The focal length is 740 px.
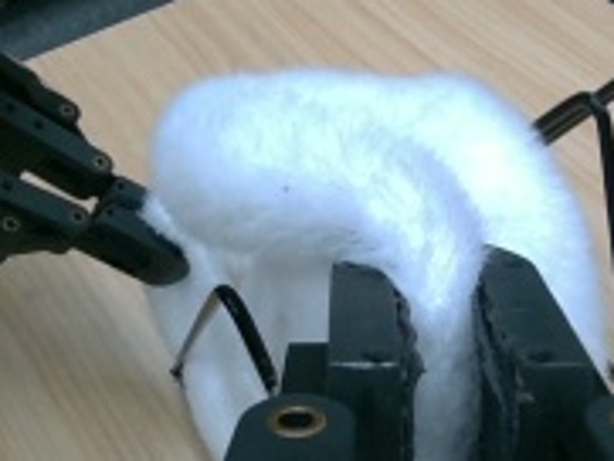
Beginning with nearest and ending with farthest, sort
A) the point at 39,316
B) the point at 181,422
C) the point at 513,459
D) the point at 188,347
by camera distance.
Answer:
the point at 513,459 → the point at 188,347 → the point at 181,422 → the point at 39,316

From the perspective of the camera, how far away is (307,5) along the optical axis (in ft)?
1.62

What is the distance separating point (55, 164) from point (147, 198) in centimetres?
3.3

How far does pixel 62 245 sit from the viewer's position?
9.87 inches

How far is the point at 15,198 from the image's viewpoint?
9.40 inches

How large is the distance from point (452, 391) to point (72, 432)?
10.15 inches

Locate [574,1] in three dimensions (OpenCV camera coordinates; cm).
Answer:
(17.9, -15.2, 48.3)

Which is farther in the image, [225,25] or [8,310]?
[225,25]

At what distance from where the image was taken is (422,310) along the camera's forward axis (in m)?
0.10

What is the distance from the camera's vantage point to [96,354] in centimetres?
33.7

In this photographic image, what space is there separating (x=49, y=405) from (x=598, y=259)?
260 millimetres

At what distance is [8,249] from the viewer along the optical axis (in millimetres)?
241

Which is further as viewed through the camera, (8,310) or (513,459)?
(8,310)

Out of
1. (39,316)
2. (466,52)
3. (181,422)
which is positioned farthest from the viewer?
(466,52)

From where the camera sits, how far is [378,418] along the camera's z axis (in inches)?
3.06

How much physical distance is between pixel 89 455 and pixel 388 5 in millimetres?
334

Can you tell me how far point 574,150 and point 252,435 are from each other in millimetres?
370

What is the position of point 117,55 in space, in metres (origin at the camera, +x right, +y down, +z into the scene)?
(-0.116, -0.107, 0.470)

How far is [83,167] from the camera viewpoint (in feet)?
0.87

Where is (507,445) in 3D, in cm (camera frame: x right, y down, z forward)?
(2.1, 2.3, 7.7)

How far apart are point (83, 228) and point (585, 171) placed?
264mm

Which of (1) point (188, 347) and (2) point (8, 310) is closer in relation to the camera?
(1) point (188, 347)

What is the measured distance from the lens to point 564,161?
393 mm
